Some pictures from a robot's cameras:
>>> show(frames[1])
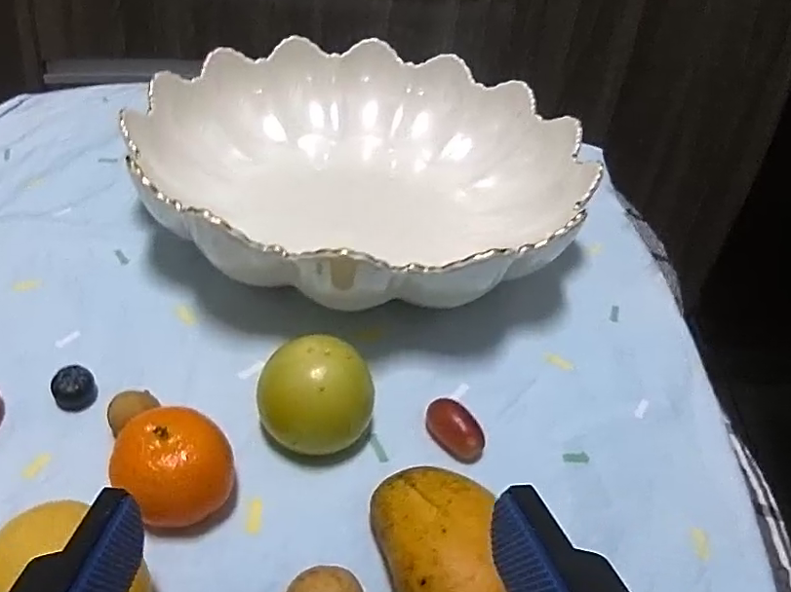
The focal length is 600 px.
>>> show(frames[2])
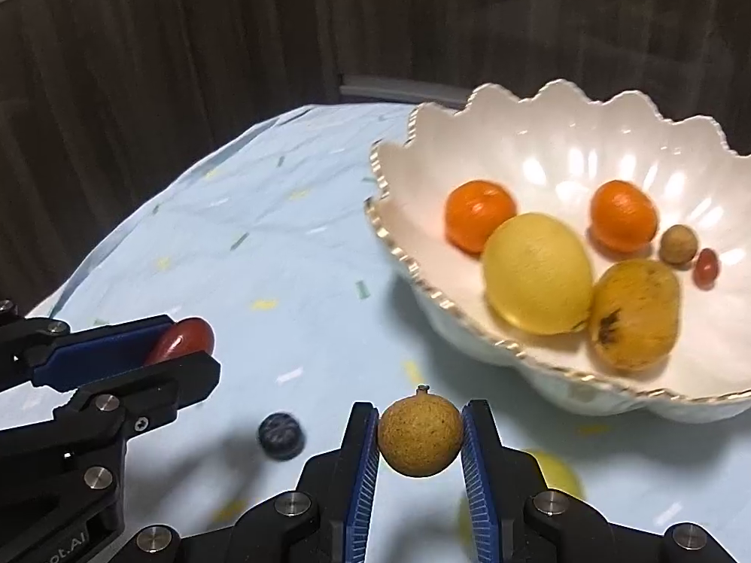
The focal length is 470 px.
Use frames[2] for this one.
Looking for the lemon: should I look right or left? Right
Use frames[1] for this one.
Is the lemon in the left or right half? Left
